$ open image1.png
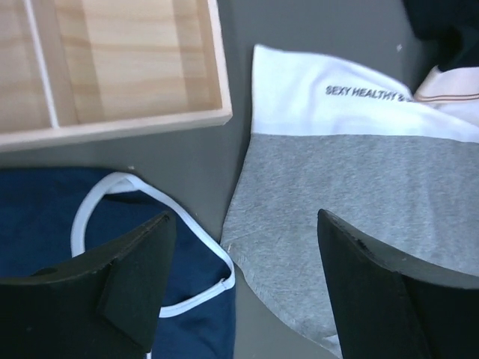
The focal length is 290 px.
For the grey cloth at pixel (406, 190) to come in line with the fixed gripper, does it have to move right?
No.
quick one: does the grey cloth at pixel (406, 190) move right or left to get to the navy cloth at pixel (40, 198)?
left
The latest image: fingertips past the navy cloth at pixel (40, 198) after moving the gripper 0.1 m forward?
Yes.
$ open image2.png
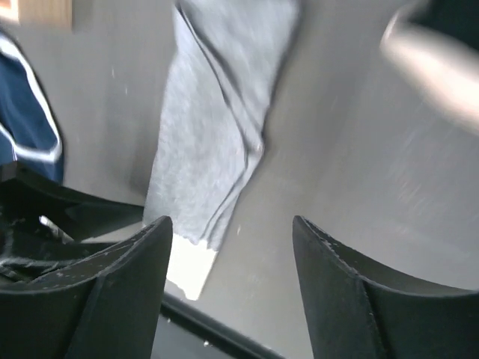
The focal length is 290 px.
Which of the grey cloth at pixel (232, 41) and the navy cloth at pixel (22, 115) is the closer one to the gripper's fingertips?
grey cloth
